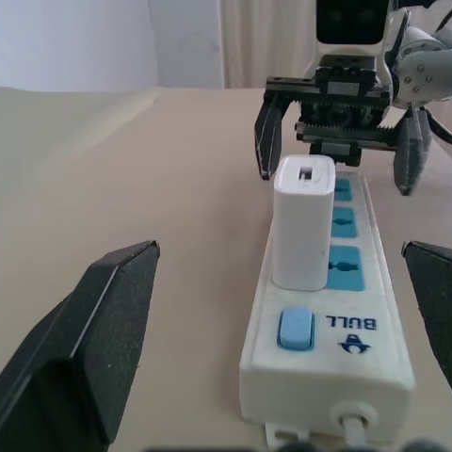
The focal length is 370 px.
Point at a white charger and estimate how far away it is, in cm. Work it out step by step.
Pixel: (305, 178)
Edges: (300, 290), (305, 155)
Apparent span = √((305 - 300)² + (290 - 155)²) = 135 px
Physical span ≈ 6.0 cm
Depth = focal length × physical span / apparent span = 370 × 6.0 / 135 = 16.4 cm
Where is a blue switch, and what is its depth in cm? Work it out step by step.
Pixel: (297, 320)
Edges: (279, 329), (314, 329)
Apparent span = 314 - 279 = 35 px
Physical span ≈ 1.3 cm
Depth = focal length × physical span / apparent span = 370 × 1.3 / 35 = 13.7 cm
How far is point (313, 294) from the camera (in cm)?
16.0
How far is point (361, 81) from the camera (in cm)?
22.1
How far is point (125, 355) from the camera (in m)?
0.08
